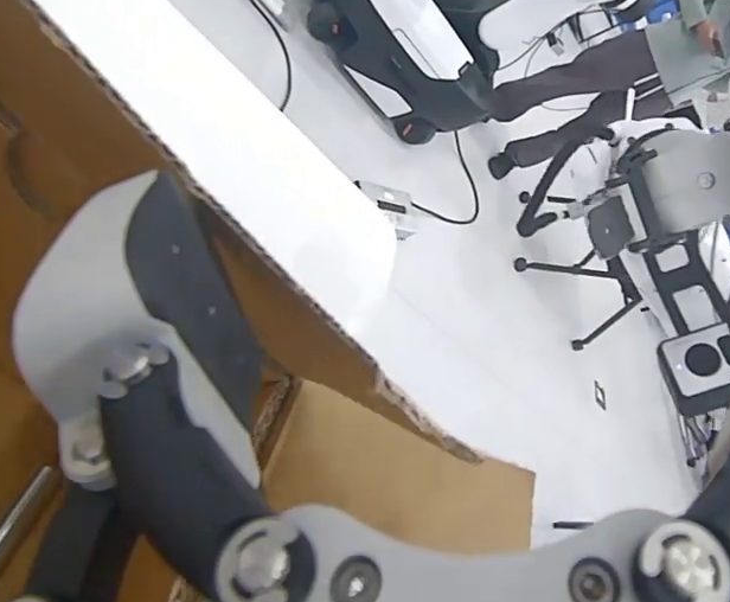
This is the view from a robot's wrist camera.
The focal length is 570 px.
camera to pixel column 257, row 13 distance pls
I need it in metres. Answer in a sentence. In camera coordinates, pixel column 257, row 13 has a depth of 1.537 metres.
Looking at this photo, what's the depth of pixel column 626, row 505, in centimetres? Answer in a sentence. From the viewpoint of this photo, pixel column 626, row 505 is 257.2 centimetres away.
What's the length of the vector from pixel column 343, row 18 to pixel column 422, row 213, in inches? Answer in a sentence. The straight-line distance between pixel column 343, row 18 and pixel column 422, row 213 is 27.3 inches.
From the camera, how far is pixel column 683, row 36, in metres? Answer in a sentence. The camera sees pixel column 683, row 36 at a depth of 1.841 metres.
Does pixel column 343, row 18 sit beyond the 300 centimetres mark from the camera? Nope
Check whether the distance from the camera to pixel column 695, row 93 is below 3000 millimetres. Yep
